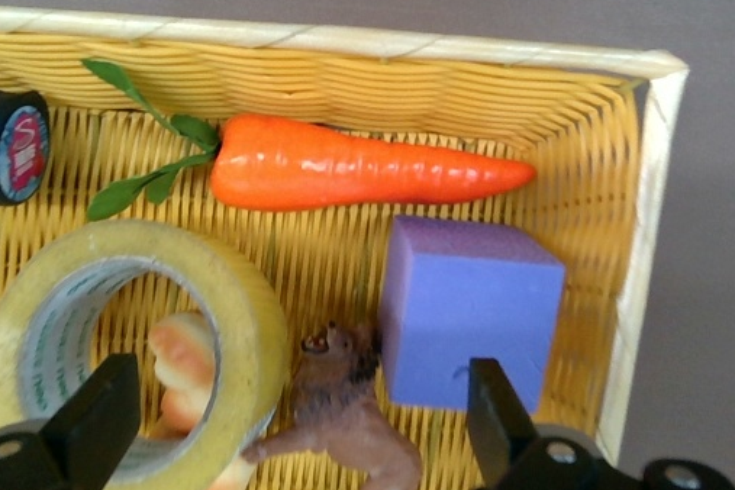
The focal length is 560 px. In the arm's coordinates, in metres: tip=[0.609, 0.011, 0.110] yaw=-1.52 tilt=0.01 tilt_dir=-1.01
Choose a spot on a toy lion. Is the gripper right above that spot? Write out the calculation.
Toy lion: pixel (351, 410)
Spot straight below the gripper: (319, 264)
Gap right in the image: about 0.014 m
Gap up in the image: about -0.060 m
Image right, in the arm's axes = (cos(yaw), sin(yaw)) = (cos(-1.52), sin(-1.52)) = (0.051, -0.999)
Image up, in the arm's axes = (-sin(yaw), cos(yaw)) = (0.999, 0.051)
Move = gap right * image right + gap up * image up = 0.014 * (0.051, -0.999) + (-0.060) * (0.999, 0.051) = (-0.059, -0.017) m
Goal = tip + move = (0.609, 0.011) + (-0.059, -0.017) = (0.550, -0.006) m
Distance to move = sqrt((-0.059)^2 + (-0.017)^2) = 0.061 m
Lined up (within 0.02 m)? 0.061 >= 0.02, so no
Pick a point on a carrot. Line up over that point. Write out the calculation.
Carrot: pixel (357, 165)
Spot straight below the gripper: (319, 264)
Gap right in the image: about 0.018 m
Gap up in the image: about 0.051 m
Image right, in the arm's axes = (cos(yaw), sin(yaw)) = (cos(-1.52), sin(-1.52)) = (0.051, -0.999)
Image up, in the arm's axes = (-sin(yaw), cos(yaw)) = (0.999, 0.051)
Move = gap right * image right + gap up * image up = 0.018 * (0.051, -0.999) + 0.051 * (0.999, 0.051) = (0.052, -0.015) m
Goal = tip + move = (0.609, 0.011) + (0.052, -0.015) = (0.661, -0.004) m
Distance to move = sqrt(0.052^2 + (-0.015)^2) = 0.054 m
Already lined up (within 0.02 m)? 0.054 >= 0.02, so no
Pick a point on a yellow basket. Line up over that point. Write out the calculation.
Yellow basket: pixel (313, 42)
Spot straight below the gripper: (319, 264)
Gap right in the image: about 0.001 m
Gap up in the image: about 0.099 m
Image right, in the arm's axes = (cos(yaw), sin(yaw)) = (cos(-1.52), sin(-1.52)) = (0.051, -0.999)
Image up, in the arm's axes = (-sin(yaw), cos(yaw)) = (0.999, 0.051)
Move = gap right * image right + gap up * image up = 0.001 * (0.051, -0.999) + 0.099 * (0.999, 0.051) = (0.099, 0.004) m
Goal = tip + move = (0.609, 0.011) + (0.099, 0.004) = (0.708, 0.015) m
Distance to move = sqrt(0.099^2 + 0.004^2) = 0.099 m
Already lined up (within 0.02 m)? 0.099 >= 0.02, so no
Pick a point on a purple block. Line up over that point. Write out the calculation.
Purple block: pixel (474, 300)
Spot straight below the gripper: (319, 264)
Gap right in the image: about 0.061 m
Gap up in the image: about 0.002 m
Image right, in the arm's axes = (cos(yaw), sin(yaw)) = (cos(-1.52), sin(-1.52)) = (0.051, -0.999)
Image up, in the arm's axes = (-sin(yaw), cos(yaw)) = (0.999, 0.051)
Move = gap right * image right + gap up * image up = 0.061 * (0.051, -0.999) + 0.002 * (0.999, 0.051) = (0.005, -0.061) m
Goal = tip + move = (0.609, 0.011) + (0.005, -0.061) = (0.614, -0.050) m
Distance to move = sqrt(0.005^2 + (-0.061)^2) = 0.061 m
Already lined up (within 0.02 m)? 0.061 >= 0.02, so no
